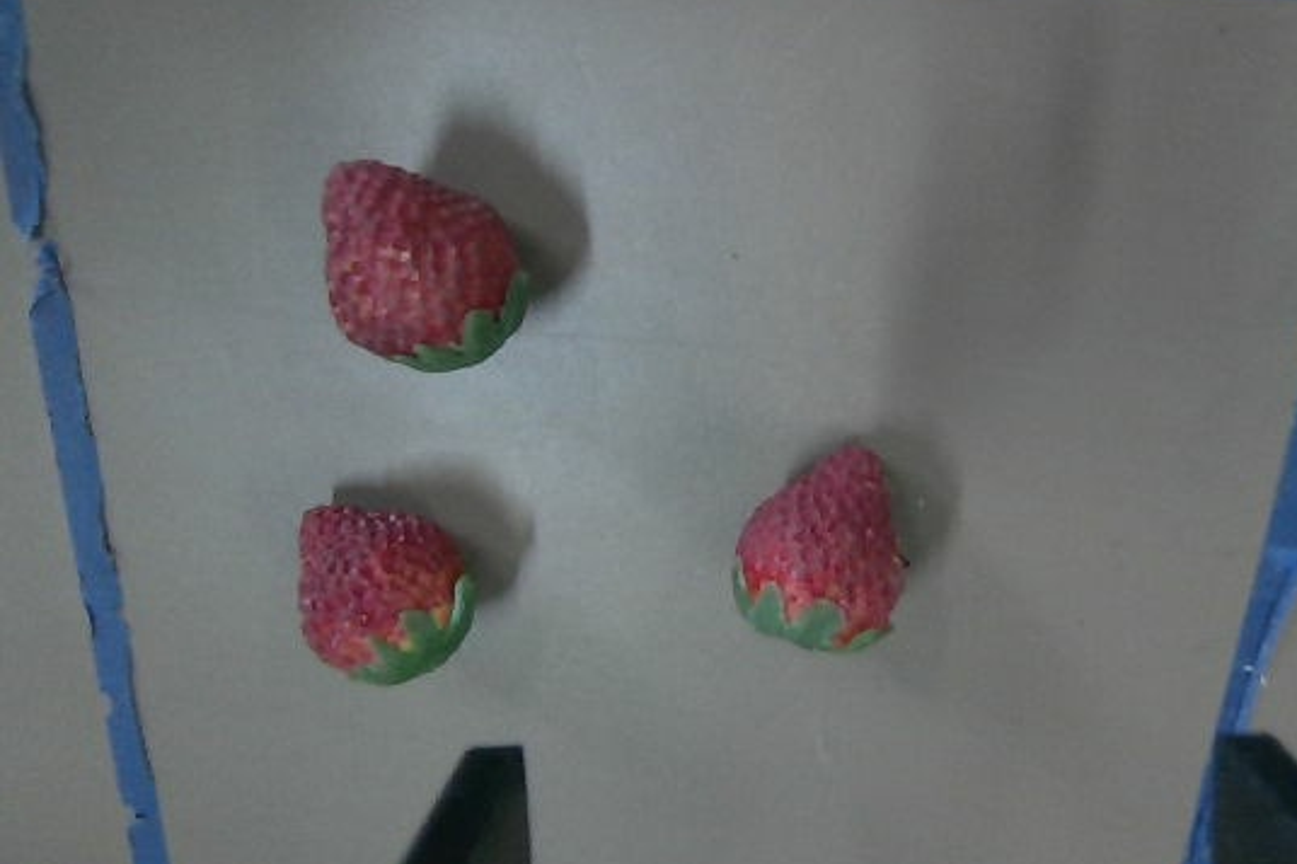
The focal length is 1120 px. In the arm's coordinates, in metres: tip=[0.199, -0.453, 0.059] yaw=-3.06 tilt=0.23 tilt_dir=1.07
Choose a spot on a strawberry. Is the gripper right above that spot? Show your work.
Strawberry: pixel (427, 284)
Going straight down, the gripper lands at: (874, 646)
Offset right in the image ≈ -0.071 m
Offset up in the image ≈ 0.063 m
Image right, in the arm's axes = (cos(yaw), sin(yaw)) = (cos(-3.06), sin(-3.06)) = (-0.997, -0.082)
Image up, in the arm's axes = (-sin(yaw), cos(yaw)) = (0.082, -0.997)
Move = offset right * image right + offset up * image up = -0.071 * (-0.997, -0.082) + 0.063 * (0.082, -0.997) = (0.076, -0.057) m
New position = tip + move = (0.199, -0.453) + (0.076, -0.057) = (0.275, -0.510) m
Length of the move = sqrt(0.076^2 + (-0.057)^2) = 0.095 m
Lined up (within 0.02 m)? 0.095 >= 0.02, so no
